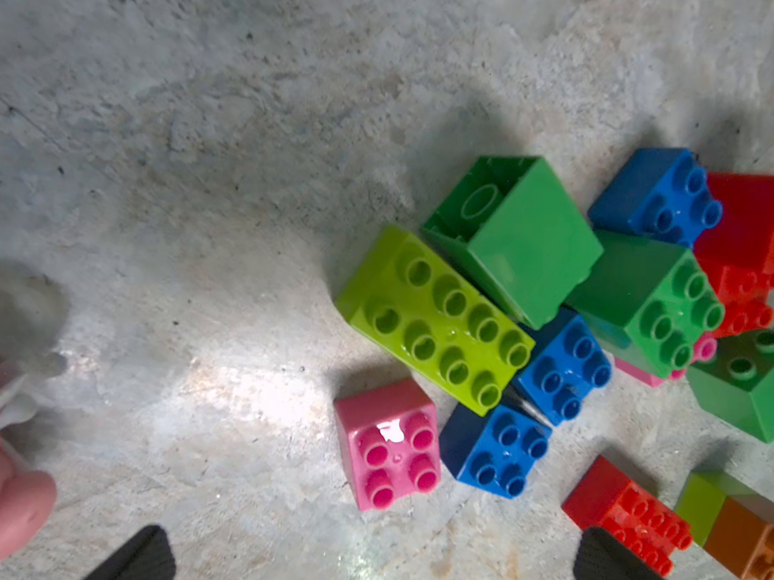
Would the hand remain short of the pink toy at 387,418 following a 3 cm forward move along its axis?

Yes.

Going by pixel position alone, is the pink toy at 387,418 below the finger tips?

No.

